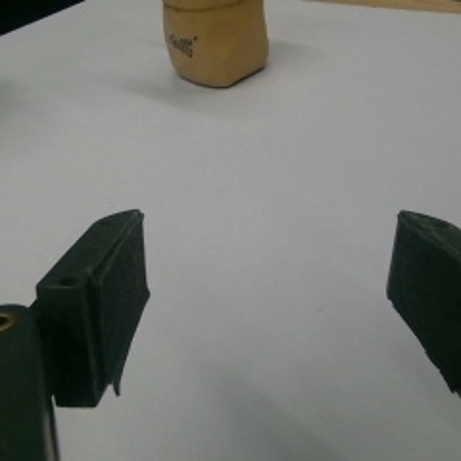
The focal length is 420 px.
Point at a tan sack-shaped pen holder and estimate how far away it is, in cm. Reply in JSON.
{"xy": [214, 29], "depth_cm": 29.0}
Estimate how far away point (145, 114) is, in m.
0.309
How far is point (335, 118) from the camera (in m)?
0.265
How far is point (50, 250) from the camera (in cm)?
21.4
